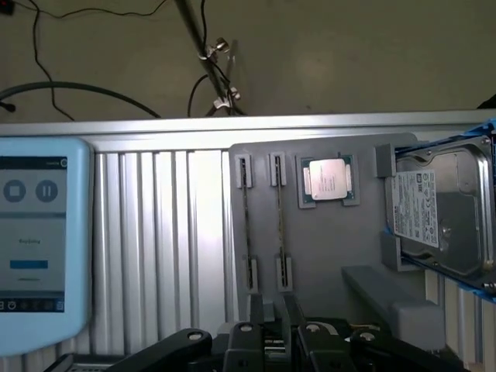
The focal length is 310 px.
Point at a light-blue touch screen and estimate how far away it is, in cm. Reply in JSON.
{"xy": [35, 232], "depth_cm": 32.1}
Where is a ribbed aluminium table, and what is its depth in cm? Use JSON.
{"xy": [167, 232], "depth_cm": 34.9}
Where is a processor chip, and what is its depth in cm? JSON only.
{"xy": [329, 180], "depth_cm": 32.2}
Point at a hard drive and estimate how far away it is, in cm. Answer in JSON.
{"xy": [441, 218], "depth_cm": 23.0}
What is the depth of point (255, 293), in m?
0.316
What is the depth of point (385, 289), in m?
0.249
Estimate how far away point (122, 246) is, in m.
0.349
